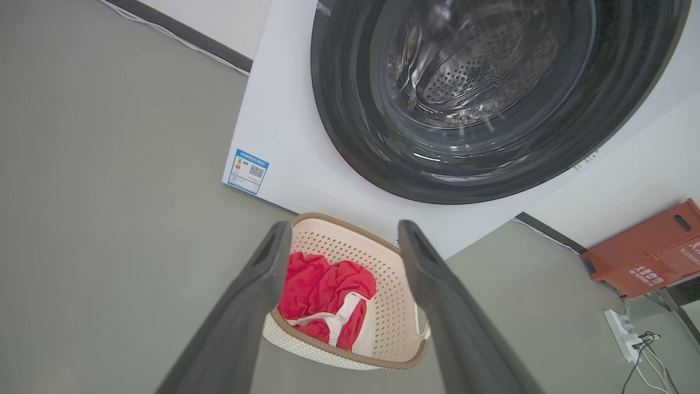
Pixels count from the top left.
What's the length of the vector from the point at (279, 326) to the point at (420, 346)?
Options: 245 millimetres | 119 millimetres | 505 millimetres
245 millimetres
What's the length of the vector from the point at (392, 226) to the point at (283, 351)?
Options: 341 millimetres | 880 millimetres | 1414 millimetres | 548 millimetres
341 millimetres
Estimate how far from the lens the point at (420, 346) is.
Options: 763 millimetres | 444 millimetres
444 millimetres
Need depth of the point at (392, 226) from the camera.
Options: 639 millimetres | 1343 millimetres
639 millimetres
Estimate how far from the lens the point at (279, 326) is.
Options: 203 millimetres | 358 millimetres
358 millimetres
